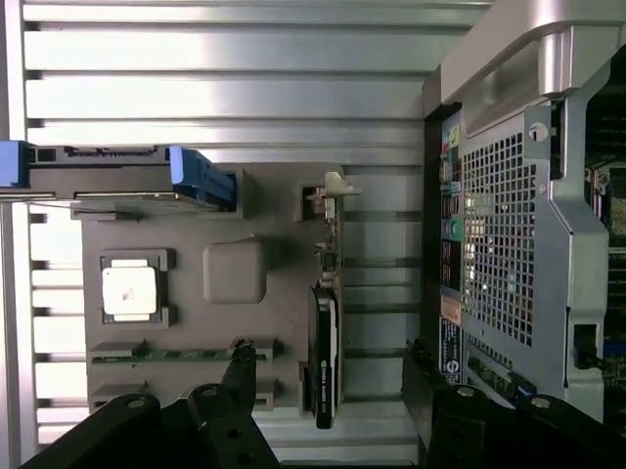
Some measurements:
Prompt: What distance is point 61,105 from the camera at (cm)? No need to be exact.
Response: 32 centimeters

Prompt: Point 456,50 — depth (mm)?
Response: 245 millimeters

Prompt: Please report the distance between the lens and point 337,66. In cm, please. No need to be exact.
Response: 33 centimeters

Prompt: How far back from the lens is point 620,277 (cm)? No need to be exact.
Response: 32 centimeters

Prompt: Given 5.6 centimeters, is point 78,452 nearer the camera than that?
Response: No

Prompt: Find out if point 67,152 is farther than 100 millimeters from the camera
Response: Yes

